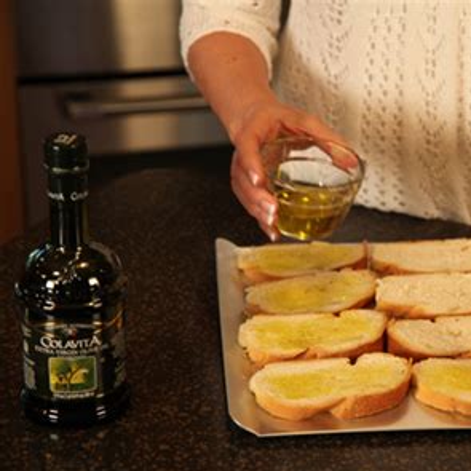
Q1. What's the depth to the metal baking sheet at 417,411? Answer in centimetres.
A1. That's 167.0 cm.

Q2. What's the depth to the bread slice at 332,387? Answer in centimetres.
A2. That's 167.6 cm.

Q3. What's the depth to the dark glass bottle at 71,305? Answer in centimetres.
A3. That's 157.9 cm.

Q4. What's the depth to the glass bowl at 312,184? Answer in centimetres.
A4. That's 182.9 cm.

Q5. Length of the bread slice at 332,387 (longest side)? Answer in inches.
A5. I'd say 5.2 in.

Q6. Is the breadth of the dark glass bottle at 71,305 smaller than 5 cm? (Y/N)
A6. N

